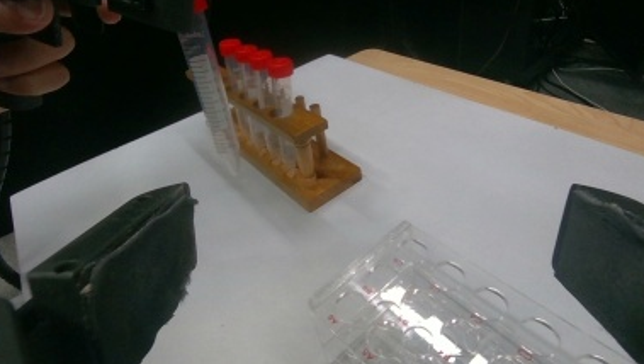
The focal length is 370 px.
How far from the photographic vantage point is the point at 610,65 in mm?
1659

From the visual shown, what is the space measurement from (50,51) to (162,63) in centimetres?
88.6

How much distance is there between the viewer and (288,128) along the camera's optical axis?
1.015ft

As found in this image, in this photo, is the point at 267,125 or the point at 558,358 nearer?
the point at 558,358

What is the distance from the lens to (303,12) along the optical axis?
1353mm

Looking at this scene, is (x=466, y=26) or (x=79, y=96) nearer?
(x=79, y=96)

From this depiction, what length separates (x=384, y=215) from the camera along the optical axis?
33.1 cm

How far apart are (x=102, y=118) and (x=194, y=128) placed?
0.613m

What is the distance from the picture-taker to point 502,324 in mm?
169

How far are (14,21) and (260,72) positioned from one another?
7.00 inches

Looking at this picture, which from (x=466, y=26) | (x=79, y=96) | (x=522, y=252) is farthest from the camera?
(x=466, y=26)

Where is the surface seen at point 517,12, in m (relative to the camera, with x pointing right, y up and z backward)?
(0.734, 0.635, -1.339)

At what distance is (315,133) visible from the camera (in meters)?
0.309

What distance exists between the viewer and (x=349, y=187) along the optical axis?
367 millimetres

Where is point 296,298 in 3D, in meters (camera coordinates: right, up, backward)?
(-0.019, -0.088, -0.280)

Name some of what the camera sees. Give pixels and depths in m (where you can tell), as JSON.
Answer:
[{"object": "brown wooden tube rack", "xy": [294, 155], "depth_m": 0.351}, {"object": "clear plastic tube tray", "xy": [452, 313]}]

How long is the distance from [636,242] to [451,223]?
25.4 centimetres

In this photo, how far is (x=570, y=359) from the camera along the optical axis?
151 mm
